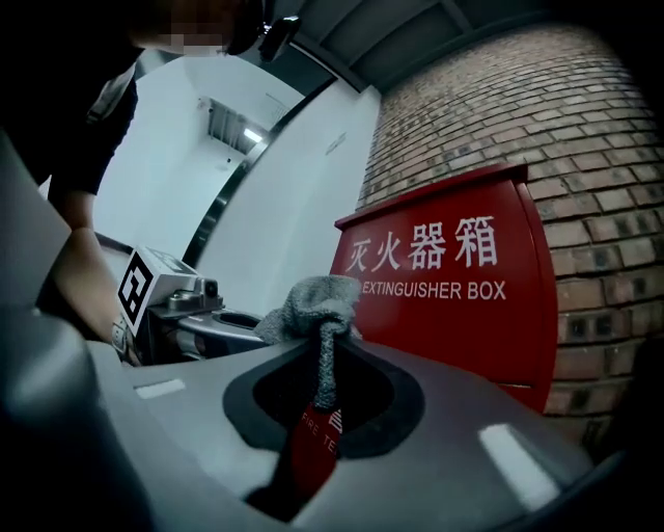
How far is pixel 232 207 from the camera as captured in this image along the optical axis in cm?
54.4

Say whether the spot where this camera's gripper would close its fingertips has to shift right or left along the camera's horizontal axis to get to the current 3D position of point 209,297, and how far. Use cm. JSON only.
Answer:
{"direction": "left", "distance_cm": 12.1}

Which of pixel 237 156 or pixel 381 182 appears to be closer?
pixel 381 182

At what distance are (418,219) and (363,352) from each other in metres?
0.203

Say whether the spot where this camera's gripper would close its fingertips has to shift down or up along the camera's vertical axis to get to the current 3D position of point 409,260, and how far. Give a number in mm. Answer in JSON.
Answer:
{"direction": "up", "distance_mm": 54}

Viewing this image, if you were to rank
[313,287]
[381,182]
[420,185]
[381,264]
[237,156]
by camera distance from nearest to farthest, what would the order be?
[313,287], [381,264], [420,185], [381,182], [237,156]

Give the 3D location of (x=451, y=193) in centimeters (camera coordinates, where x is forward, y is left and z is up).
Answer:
(17.7, -17.0, 9.4)

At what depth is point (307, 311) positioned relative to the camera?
10.9 cm

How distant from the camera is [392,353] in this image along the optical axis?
74 millimetres

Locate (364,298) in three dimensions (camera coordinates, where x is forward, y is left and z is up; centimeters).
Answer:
(23.0, -5.3, -5.6)

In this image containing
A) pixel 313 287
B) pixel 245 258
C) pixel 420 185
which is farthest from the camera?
pixel 245 258

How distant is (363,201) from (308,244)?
0.332 metres

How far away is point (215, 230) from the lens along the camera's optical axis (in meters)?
0.504

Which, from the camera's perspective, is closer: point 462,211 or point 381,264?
point 462,211

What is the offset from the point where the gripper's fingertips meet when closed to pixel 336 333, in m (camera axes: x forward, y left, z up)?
(-0.003, -0.012, 0.003)

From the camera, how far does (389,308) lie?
7.57 inches

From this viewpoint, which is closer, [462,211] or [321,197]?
[462,211]

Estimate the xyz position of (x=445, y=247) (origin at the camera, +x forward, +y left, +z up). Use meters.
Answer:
(0.164, -0.139, 0.016)

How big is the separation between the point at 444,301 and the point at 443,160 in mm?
549

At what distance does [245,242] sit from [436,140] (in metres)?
0.868

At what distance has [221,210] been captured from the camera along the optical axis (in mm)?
511

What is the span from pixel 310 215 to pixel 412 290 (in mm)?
572

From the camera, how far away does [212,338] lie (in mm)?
93

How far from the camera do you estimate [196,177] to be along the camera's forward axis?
2.070 m

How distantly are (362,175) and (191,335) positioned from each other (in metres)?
0.929

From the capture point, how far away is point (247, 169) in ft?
1.869

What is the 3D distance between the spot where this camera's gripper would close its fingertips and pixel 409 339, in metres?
0.114
